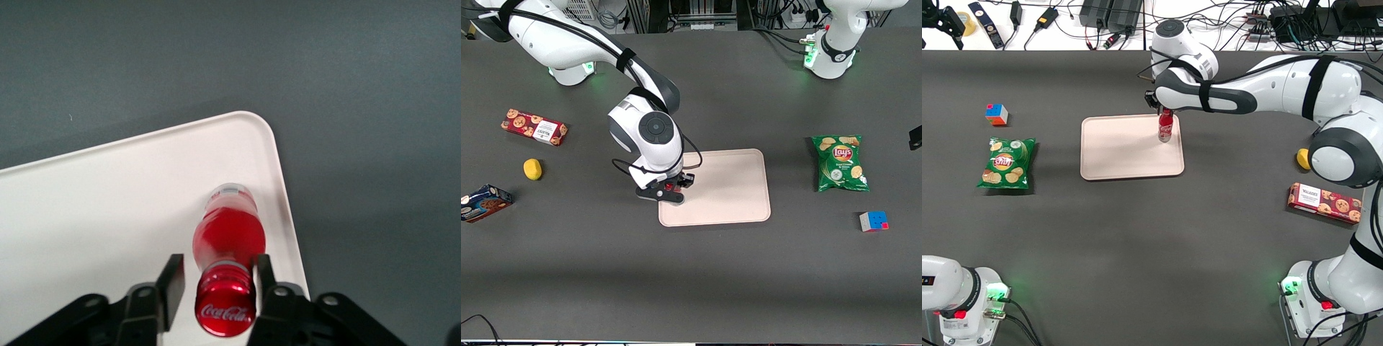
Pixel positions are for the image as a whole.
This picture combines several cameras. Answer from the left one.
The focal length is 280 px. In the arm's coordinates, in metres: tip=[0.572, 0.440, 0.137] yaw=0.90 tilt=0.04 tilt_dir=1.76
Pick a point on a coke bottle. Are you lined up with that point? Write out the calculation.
Coke bottle: pixel (225, 233)
Where the gripper would land: (216, 268)
Error right in the picture ≈ 0.005 m
Error up in the picture ≈ 0.016 m
Picture right, in the arm's axes = (cos(yaw), sin(yaw)) = (cos(0.90), sin(0.90)) = (0.622, 0.783)
Picture up, in the arm's axes = (-sin(yaw), cos(yaw)) = (-0.783, 0.622)
Move = error right × picture right + error up × picture up = 0.005 × (0.622, 0.783) + 0.016 × (-0.783, 0.622) = (-0.009, 0.014) m
Goal = tip + move = (0.572, 0.440) + (-0.009, 0.014) = (0.563, 0.454) m
Length of the move = √((-0.009)² + 0.014²) = 0.017 m
Lined up (within 0.02 m)? 0.017 < 0.02, so yes
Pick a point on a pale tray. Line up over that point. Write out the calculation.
Pale tray: pixel (109, 209)
Where the gripper would land: (216, 268)
Error right in the picture ≈ -0.124 m
Error up in the picture ≈ 0.003 m
Picture right, in the arm's axes = (cos(yaw), sin(yaw)) = (cos(0.90), sin(0.90)) = (0.622, 0.783)
Picture up, in the arm's axes = (-sin(yaw), cos(yaw)) = (-0.783, 0.622)
Move = error right × picture right + error up × picture up = -0.124 × (0.622, 0.783) + 0.003 × (-0.783, 0.622) = (-0.079, -0.095) m
Goal = tip + move = (0.572, 0.440) + (-0.079, -0.095) = (0.493, 0.345) m
Length of the move = √((-0.079)² + (-0.095)²) = 0.124 m
Lined up already (within 0.02 m)? 0.124 ≥ 0.02, so no
